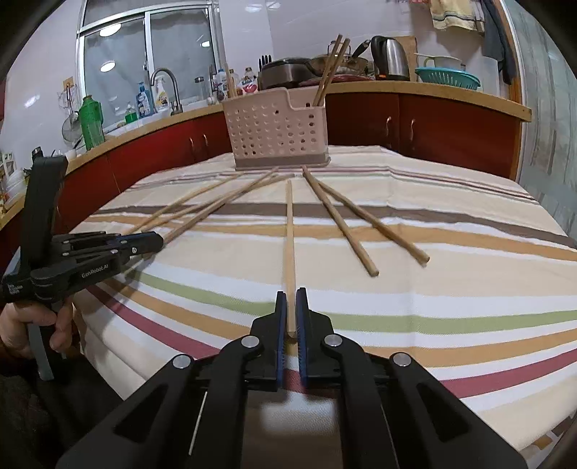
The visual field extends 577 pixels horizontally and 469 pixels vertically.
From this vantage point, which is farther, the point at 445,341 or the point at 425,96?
the point at 425,96

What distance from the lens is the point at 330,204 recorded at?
22.8cm

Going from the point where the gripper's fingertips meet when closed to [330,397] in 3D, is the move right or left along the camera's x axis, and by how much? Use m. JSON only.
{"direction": "right", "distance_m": 0.018}

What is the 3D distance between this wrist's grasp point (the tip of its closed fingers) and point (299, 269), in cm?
3.9

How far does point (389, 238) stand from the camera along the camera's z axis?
17.8 cm

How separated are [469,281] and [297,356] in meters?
0.13

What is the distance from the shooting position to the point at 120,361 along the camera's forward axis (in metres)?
0.10

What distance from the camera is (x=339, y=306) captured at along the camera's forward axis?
0.429 feet

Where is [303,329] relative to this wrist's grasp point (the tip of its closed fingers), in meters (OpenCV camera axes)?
(0.005, -0.002, -0.045)

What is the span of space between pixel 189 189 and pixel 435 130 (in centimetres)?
64.8

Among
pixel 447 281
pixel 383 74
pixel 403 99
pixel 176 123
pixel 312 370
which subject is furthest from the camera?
pixel 176 123

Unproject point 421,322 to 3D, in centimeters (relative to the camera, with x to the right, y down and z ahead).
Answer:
(7.8, 4.7, 10.9)

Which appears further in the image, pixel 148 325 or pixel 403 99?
pixel 403 99

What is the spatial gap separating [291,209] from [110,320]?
8.21 inches

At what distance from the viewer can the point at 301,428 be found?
0.241 feet

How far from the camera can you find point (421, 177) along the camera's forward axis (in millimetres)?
286

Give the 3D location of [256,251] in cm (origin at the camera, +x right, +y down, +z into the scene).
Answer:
(-2.8, 0.7, 18.9)

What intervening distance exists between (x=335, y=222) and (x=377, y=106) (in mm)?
594

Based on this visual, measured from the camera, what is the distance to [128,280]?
0.18 metres

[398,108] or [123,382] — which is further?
[398,108]

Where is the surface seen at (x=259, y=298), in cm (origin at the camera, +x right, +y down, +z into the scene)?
(-2.0, 3.7, 14.5)

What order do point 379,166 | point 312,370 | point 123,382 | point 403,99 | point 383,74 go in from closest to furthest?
point 312,370 < point 123,382 < point 379,166 < point 403,99 < point 383,74

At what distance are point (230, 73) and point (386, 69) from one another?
101.9 cm

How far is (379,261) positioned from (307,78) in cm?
122.2

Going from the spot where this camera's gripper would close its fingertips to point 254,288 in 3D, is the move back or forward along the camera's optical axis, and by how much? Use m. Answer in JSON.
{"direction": "forward", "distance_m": 0.024}

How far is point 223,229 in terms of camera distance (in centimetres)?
22.9

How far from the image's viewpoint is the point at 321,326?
0.09 m
